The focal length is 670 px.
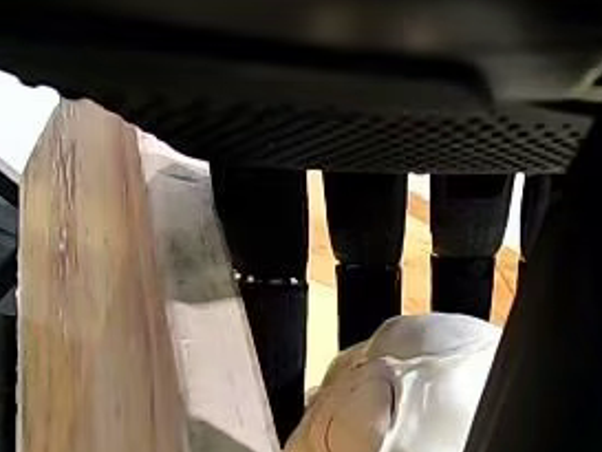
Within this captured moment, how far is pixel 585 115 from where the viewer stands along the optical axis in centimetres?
6.1

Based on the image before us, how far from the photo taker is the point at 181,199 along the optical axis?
0.413ft

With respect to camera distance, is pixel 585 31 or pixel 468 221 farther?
pixel 468 221

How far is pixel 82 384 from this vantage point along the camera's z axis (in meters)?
0.138

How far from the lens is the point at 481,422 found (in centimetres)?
5.6

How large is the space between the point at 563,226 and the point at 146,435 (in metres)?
0.074

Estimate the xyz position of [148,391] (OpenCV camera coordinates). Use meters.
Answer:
(-0.023, 0.026, 0.106)

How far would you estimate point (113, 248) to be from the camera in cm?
13.7

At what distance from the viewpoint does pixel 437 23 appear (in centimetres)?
5.0

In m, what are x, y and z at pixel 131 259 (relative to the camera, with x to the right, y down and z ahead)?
(-0.029, 0.007, 0.126)

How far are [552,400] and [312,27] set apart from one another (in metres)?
0.032

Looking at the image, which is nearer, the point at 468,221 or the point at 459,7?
the point at 459,7

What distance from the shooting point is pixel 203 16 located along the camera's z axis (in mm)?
55

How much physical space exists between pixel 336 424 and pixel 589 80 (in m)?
0.060

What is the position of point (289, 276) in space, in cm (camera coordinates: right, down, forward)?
(-0.2, 1.0, 12.8)

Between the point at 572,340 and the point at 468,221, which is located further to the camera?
the point at 468,221

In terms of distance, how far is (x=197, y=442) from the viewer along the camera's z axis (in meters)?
0.089

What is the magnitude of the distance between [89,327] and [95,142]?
43 mm

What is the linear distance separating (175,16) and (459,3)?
0.069 ft

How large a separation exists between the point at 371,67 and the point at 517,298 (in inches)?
0.85

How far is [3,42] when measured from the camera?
0.202 feet
